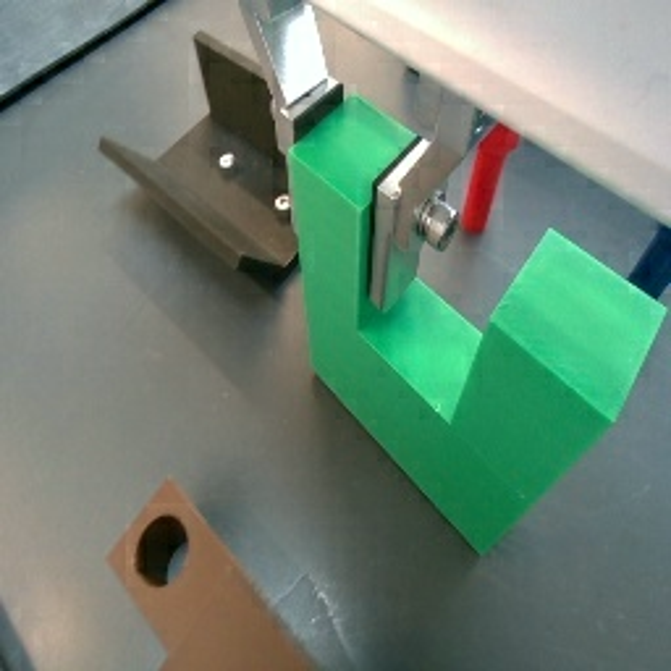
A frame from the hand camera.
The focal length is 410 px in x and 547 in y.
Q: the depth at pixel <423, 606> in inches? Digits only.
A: 6.4
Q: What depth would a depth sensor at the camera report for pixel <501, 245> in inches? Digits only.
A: 9.4
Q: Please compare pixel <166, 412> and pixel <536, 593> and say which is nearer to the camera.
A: pixel <536, 593>
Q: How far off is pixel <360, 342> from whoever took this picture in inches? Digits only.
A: 6.1
